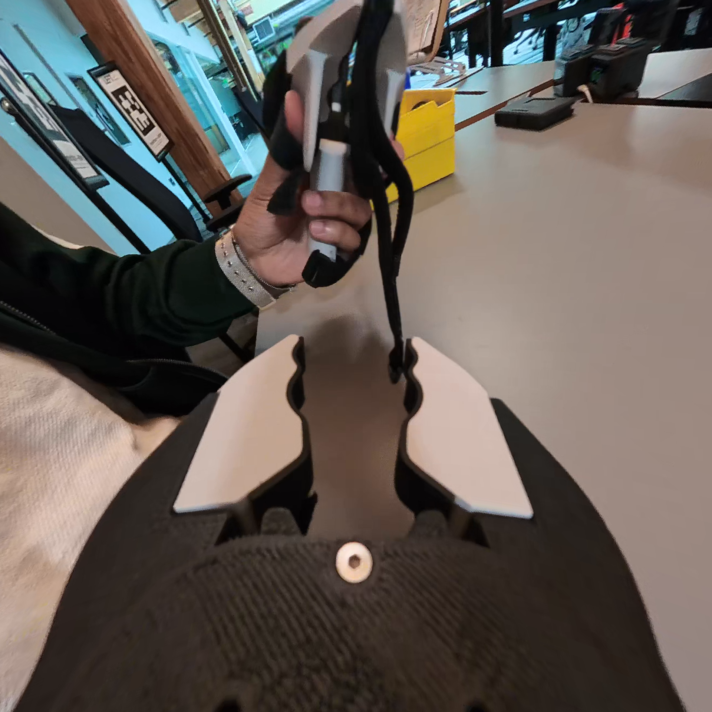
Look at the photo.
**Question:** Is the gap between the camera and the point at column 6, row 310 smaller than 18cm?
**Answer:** No

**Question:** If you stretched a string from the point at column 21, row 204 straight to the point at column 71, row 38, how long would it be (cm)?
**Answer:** 315.8cm

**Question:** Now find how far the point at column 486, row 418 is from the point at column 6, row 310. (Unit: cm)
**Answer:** 35.0cm

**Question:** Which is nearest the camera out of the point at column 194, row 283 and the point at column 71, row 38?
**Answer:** The point at column 194, row 283

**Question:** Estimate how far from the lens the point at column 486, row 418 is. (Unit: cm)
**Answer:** 8.6cm

